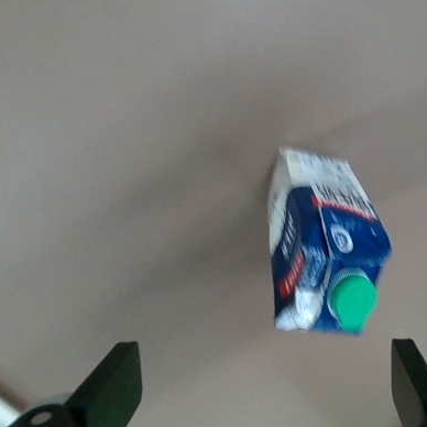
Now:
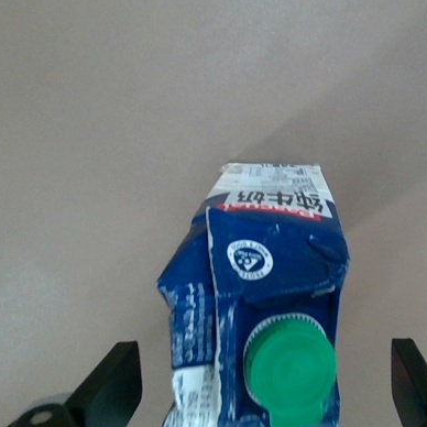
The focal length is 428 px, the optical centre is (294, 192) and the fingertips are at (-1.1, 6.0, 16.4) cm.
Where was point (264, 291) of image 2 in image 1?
[350, 259]
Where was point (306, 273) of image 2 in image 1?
[369, 253]
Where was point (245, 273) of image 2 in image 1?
[341, 248]
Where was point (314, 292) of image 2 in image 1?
[372, 264]
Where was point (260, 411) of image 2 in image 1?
[333, 319]
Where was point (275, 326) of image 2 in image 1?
[352, 277]
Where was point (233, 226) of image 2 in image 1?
[332, 217]
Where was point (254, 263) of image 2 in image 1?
[344, 243]
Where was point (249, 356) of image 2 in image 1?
[337, 291]
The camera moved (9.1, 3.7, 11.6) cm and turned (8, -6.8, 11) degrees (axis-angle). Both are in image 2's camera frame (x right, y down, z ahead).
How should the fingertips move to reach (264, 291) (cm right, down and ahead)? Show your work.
Same point in image 1: (350, 259)
Lens distortion: small
With the camera's turn undone = (350, 259) rotated by (-8, 6.8, -11) degrees = (424, 306)
Shift in x = 424 - 264 = 160 px
Pixels from centre = 424 - 294 = 130 px
Depth = (focal length · move right - pixels from centre · move ahead) / shift = (428 · 9.1 - 130 · 11.6) / 160 = (3894.8 - 1508) / 160 = 2386.8 / 160 = 14.9 cm
Right of the camera = (x - centre x) · depth / focal length = (264 - 294) · 14.9 / 428 = -1.0 cm
Down from the camera = (y - centre y) · depth / focal length = (291 - 192) · 14.9 / 428 = 3.4 cm
Offset = (right, down, depth) - fingertips = (-1.0, 3.4, 14.9) - (-1.1, 6.0, 16.4) = (0.1, -2.6, -1.5) cm
Is that point where the fingertips would close? no
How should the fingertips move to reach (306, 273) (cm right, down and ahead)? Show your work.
Same point in image 1: (369, 253)
Lens distortion: small
With the camera's turn undone = (369, 253) rotated by (-8, 6.8, -11) degrees = (442, 297)
Shift in x = 442 - 306 = 136 px
Pixels from centre = 442 - 294 = 148 px
Depth = (focal length · move right - pixels from centre · move ahead) / shift = (428 · 9.1 - 148 · 11.6) / 136 = (3894.8 - 1716.8) / 136 = 2178 / 136 = 16.0 cm
Right of the camera = (x - centre x) · depth / focal length = (306 - 294) · 16.0 / 428 = 0.4 cm
Down from the camera = (y - centre y) · depth / focal length = (273 - 192) · 16.0 / 428 = 3.0 cm
Offset = (right, down, depth) - fingertips = (0.4, 3.0, 16.0) - (-1.1, 6.0, 16.4) = (1.5, -3.0, -0.4) cm
Is that point where the fingertips would close? no
